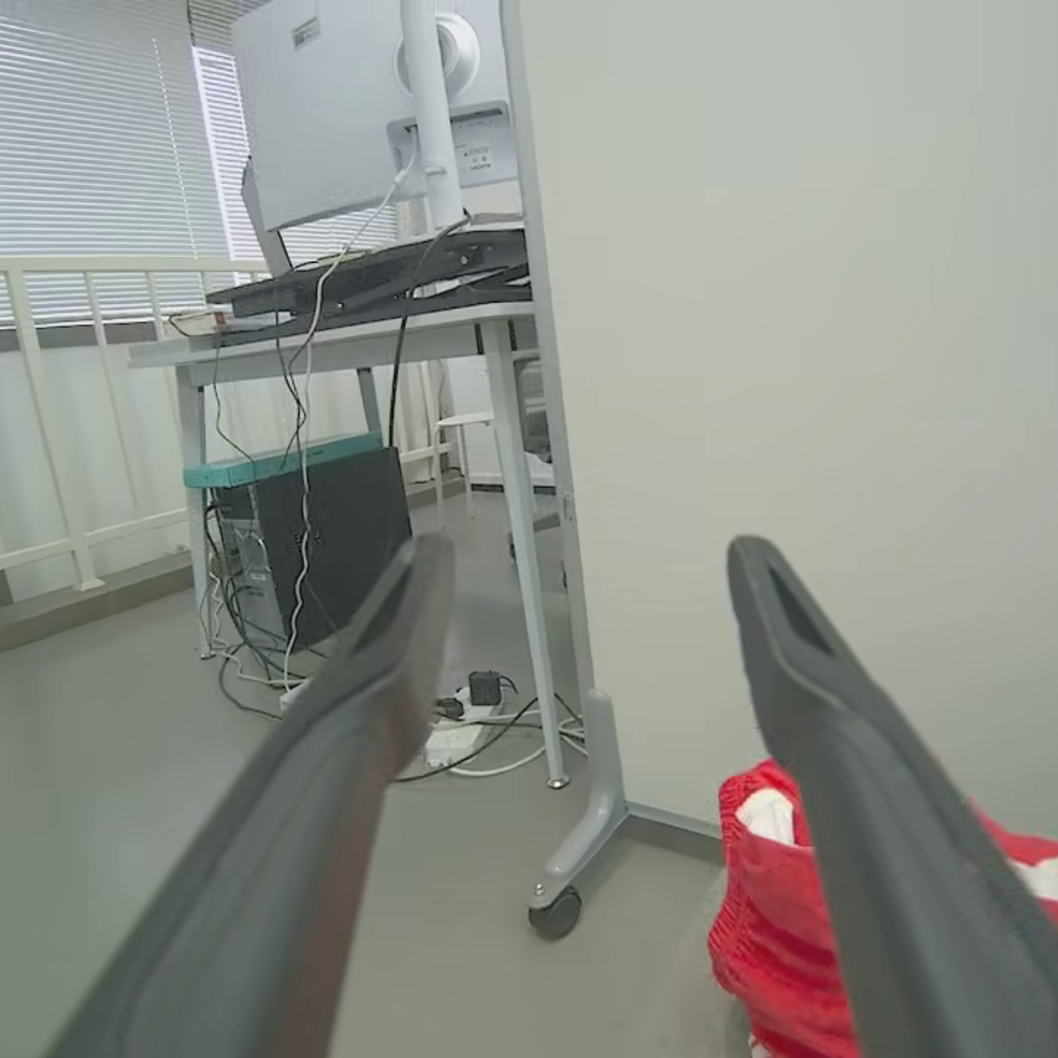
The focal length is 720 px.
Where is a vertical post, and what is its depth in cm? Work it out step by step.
Location: (13, 276)
Edge pixels: (10, 270), (90, 588)
Span in pixels = √((90 − 10)² + (588 − 270)²) = 328 px
True span ≈ 106.1 cm
Distance = focal length × true span / span in pixels = 720 × 106.1 / 328 = 232.9 cm
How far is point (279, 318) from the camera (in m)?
1.358
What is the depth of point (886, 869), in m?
0.060
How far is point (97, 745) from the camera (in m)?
1.565
